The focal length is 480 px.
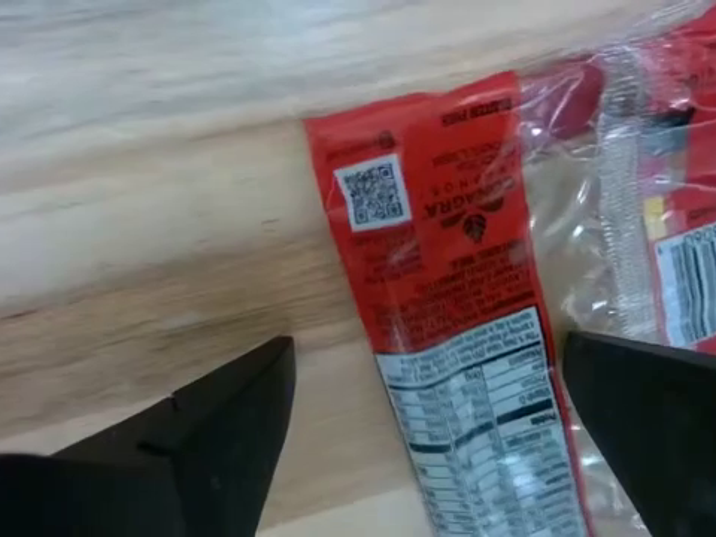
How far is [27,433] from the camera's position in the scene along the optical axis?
10.1cm

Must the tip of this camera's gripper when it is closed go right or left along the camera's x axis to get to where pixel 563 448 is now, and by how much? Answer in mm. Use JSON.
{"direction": "right", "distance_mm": 34}

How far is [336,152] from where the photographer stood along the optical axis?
0.096 metres

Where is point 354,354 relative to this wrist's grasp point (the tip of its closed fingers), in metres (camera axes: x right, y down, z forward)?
(-0.016, 0.000, 0.003)

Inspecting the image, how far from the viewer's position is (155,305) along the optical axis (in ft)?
0.327

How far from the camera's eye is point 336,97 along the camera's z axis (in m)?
0.096

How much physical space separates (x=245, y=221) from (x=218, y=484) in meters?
0.050

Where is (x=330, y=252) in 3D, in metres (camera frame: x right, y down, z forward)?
(-0.006, -0.003, 0.104)

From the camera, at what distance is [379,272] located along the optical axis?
101 millimetres

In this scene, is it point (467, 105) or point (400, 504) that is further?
point (400, 504)

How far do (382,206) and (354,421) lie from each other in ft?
0.176

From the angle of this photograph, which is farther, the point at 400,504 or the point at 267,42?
the point at 400,504

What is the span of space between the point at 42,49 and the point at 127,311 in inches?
1.91

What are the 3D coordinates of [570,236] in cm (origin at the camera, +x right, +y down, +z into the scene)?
(4.7, -0.7, 10.5)

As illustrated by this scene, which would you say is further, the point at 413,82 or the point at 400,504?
the point at 400,504

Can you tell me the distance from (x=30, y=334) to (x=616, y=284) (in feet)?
0.408

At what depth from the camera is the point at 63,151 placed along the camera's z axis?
0.089 metres

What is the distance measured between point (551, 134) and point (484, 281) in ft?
0.112

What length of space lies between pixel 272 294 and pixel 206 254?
0.016 metres

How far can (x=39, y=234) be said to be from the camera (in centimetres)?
9.2

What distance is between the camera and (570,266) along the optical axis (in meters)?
0.106

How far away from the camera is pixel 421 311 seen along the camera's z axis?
102 mm

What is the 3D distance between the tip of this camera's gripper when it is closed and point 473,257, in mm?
26

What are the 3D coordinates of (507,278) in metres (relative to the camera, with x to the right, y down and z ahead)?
(0.033, 0.002, 0.103)

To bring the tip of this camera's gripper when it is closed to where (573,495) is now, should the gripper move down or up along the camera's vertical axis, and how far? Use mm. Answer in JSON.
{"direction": "down", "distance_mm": 36}
